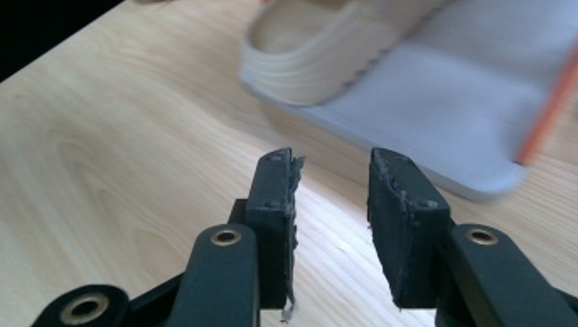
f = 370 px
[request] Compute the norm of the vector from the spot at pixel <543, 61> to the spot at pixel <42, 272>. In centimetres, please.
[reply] 40.0cm
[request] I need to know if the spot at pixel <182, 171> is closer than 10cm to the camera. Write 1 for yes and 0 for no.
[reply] 0
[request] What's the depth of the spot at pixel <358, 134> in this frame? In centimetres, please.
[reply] 26.6cm
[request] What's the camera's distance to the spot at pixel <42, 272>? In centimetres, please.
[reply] 27.3cm
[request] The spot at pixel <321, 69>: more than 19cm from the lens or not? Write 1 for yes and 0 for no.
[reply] 1
